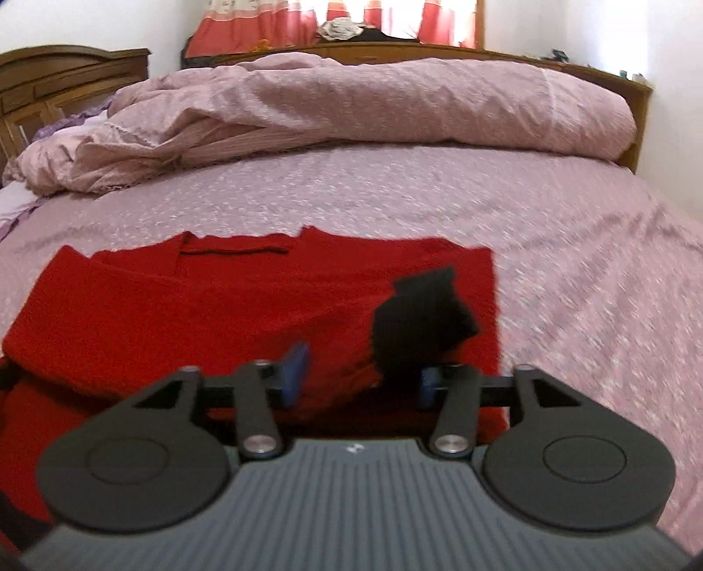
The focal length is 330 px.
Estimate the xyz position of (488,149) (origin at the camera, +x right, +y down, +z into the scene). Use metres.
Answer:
(0.265, -0.261, 0.554)

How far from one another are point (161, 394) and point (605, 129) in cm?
83.2

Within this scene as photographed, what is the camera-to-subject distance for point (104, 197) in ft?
1.685

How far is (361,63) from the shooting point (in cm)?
184.4

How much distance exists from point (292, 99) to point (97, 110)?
134.8cm

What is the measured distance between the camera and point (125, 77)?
130.2cm

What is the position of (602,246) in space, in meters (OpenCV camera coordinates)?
(0.269, -0.039, 0.273)

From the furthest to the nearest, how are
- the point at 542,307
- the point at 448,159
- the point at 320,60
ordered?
the point at 320,60
the point at 448,159
the point at 542,307

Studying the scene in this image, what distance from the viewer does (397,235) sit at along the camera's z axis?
0.323 metres

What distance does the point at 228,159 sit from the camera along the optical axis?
1.891ft

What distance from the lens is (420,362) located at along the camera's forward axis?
0.366ft

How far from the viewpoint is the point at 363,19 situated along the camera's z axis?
1953 millimetres

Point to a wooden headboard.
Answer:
(66, 75)

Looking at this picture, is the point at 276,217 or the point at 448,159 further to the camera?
the point at 448,159

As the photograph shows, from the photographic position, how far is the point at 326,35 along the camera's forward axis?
192.5 cm

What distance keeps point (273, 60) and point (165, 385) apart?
1149mm

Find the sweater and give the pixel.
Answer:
(198, 308)

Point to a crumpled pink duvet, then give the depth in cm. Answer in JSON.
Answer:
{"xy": [352, 101], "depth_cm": 51.8}

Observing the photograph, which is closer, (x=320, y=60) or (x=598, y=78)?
(x=320, y=60)

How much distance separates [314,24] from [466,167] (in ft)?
8.093
